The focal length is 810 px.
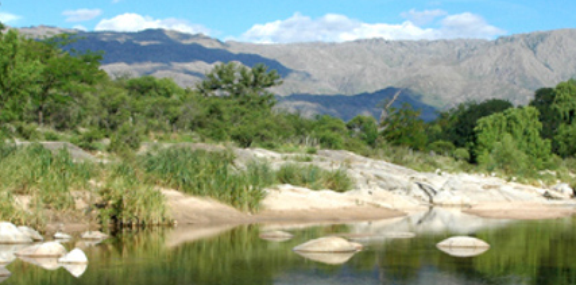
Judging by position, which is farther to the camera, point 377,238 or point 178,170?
point 178,170

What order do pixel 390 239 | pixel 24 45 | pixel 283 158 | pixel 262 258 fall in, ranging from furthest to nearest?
pixel 24 45
pixel 283 158
pixel 390 239
pixel 262 258

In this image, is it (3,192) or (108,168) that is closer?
(3,192)

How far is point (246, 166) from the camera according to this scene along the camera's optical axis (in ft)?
111

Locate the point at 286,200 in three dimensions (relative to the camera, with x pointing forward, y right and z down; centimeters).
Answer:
(3025, -4, 216)

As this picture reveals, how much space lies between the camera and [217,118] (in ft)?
203

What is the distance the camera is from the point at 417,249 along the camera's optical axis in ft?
63.5

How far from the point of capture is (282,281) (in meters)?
14.6

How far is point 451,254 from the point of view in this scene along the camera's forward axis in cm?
1831

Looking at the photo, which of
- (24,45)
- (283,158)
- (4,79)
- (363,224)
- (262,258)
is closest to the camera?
(262,258)

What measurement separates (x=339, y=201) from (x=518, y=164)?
93.1 feet

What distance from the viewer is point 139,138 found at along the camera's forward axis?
134 feet

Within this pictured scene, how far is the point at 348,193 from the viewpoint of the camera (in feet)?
109

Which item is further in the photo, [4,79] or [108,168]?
[4,79]

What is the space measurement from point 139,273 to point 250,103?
64694mm

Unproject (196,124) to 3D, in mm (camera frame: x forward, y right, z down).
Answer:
(59893, -6595, -1259)

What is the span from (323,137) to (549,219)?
33.6m

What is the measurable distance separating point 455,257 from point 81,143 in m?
24.8

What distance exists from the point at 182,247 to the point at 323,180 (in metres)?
15.3

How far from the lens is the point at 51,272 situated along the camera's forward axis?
15640 millimetres

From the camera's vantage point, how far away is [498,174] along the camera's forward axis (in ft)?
174

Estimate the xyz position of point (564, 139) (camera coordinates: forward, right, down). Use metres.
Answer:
(74.29, 26.15, -0.29)

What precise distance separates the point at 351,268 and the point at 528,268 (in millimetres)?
3706
